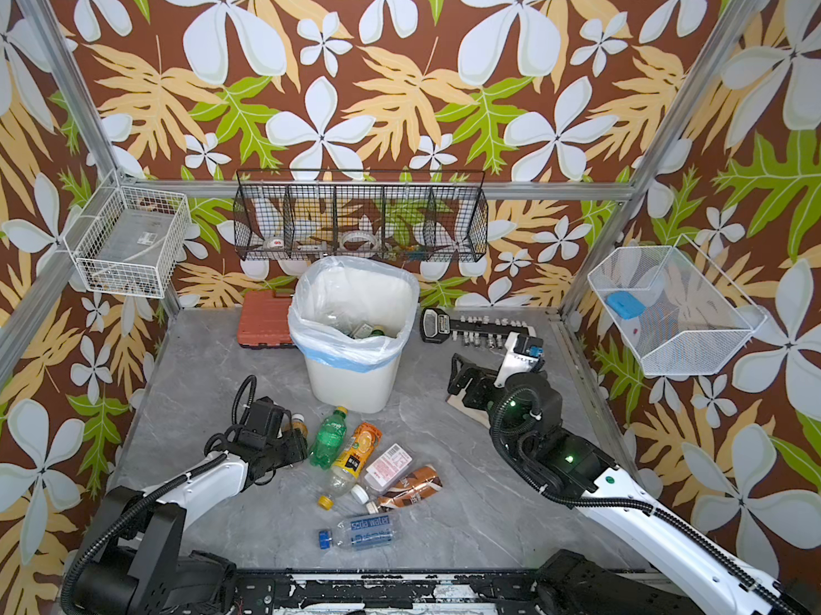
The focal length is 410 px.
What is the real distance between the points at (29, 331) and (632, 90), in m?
1.176
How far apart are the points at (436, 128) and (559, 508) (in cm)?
84.1
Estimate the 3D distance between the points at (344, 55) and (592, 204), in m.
0.673
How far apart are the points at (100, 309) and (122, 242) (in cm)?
16.0
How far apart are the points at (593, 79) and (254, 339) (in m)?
0.934
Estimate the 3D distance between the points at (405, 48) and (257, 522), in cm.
96.0
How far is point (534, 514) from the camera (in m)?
0.860
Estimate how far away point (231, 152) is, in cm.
88.8
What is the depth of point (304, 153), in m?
0.894
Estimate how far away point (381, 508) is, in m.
0.838
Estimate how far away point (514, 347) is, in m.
0.634
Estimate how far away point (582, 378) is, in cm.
110.3
